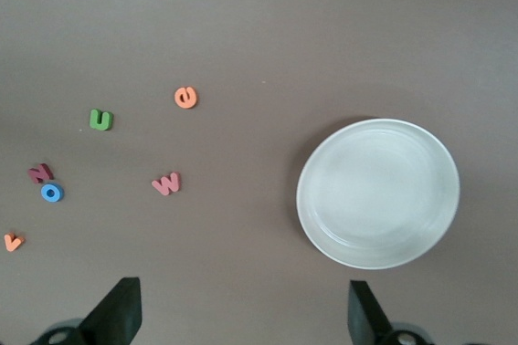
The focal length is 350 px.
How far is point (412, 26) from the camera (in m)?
0.404
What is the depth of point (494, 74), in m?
0.414
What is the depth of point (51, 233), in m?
0.488
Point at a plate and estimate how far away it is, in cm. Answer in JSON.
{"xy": [379, 184], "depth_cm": 45.0}
